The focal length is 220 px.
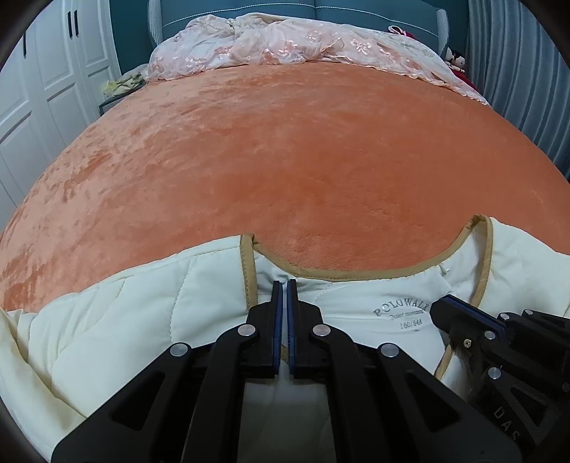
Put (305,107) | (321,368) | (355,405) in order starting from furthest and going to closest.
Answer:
(305,107) → (321,368) → (355,405)

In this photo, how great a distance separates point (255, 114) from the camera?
25.9 cm

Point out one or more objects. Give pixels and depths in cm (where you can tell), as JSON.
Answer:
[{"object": "orange plush bed cover", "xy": [285, 149], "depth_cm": 19.2}, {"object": "cream quilted jacket", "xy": [135, 310], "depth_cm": 9.1}, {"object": "pink lace bedspread", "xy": [285, 42]}]

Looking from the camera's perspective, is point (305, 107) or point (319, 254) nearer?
point (319, 254)

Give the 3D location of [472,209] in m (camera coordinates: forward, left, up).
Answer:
(0.139, -0.165, 0.020)

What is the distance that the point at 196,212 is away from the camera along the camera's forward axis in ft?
0.472

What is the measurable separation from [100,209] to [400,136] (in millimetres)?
332

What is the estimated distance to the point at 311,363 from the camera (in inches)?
2.46

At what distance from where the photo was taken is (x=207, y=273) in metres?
0.106

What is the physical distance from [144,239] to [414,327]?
17.5 cm

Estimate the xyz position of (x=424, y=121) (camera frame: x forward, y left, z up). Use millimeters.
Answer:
(260, -219, 172)

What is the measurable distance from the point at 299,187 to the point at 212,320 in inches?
4.21

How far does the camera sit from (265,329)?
7.7 centimetres

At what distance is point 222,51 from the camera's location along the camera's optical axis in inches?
24.53

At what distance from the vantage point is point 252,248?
0.388ft

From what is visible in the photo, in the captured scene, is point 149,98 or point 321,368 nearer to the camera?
point 321,368

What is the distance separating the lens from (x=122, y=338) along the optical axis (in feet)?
0.263

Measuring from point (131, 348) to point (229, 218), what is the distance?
0.099 m
